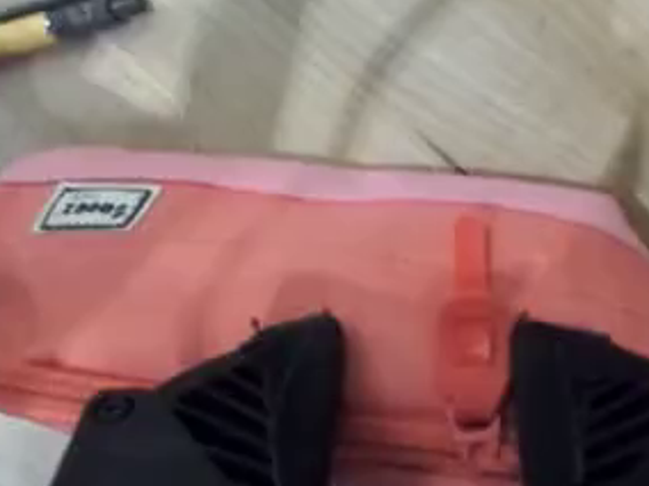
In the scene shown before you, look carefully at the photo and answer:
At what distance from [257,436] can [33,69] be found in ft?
0.661

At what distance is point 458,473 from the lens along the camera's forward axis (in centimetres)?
18.5

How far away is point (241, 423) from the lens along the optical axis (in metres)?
0.151

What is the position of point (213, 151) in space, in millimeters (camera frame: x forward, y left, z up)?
(289, 36, 30)

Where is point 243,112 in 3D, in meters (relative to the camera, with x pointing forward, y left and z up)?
(0.281, 0.026, 0.042)

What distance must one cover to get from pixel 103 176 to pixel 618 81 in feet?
0.533

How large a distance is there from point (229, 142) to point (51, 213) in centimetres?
6.0

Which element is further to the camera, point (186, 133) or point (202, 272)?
point (186, 133)

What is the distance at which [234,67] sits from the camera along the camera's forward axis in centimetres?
27.8

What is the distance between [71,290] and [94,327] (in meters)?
0.015

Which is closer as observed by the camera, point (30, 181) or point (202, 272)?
point (202, 272)

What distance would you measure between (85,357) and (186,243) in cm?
4.1

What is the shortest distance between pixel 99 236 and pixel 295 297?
6.8cm

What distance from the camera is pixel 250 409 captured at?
15.3cm

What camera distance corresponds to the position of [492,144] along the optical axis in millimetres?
256

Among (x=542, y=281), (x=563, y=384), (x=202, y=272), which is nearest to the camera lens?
(x=563, y=384)

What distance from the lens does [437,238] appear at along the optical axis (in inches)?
8.83

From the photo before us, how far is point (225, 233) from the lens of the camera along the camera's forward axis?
242 millimetres

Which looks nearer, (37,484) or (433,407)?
(433,407)

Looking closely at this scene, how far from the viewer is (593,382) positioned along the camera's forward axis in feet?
0.493

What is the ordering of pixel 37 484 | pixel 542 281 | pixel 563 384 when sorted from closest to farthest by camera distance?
1. pixel 563 384
2. pixel 542 281
3. pixel 37 484

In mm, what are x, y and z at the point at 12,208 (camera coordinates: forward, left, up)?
(276, 97, 10)

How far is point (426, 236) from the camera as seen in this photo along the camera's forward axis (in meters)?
0.226
